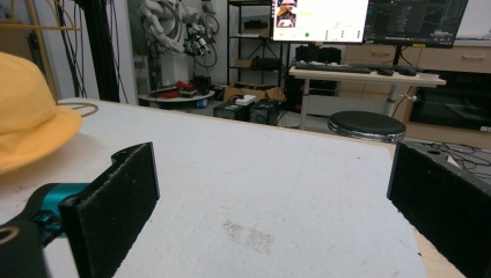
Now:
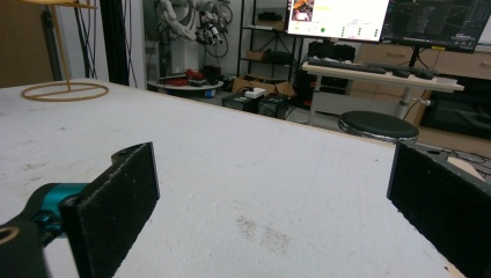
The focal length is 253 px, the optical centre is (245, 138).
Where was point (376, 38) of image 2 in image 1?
[359, 39]
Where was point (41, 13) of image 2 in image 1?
[27, 35]
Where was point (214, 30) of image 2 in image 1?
[202, 41]
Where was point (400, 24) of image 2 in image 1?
[380, 25]
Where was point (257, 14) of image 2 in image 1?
[243, 23]
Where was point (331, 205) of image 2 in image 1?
[314, 204]
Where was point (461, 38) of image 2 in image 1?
[439, 35]
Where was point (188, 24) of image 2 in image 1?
[175, 37]
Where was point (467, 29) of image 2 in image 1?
[444, 26]
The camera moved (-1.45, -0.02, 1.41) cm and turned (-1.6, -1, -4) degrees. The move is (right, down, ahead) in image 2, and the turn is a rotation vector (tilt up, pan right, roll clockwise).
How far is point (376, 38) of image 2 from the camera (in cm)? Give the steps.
In image 1: (359, 39)
Lens distortion: small
With the camera's turn undone = (359, 39) rotated by (1.6, 1, 4) degrees = (373, 38)
Parallax in x = 373 - 376 = -3 px, too small to triangulate
Estimated depth ≈ 154.6 cm
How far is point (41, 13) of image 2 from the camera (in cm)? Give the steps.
In image 1: (27, 35)
Lens distortion: small
With the camera's turn undone = (27, 35) rotated by (1.6, 1, 4) degrees = (40, 13)
Parallax in x = 40 - 41 = -1 px, too small to triangulate
Estimated depth ≈ 159.7 cm
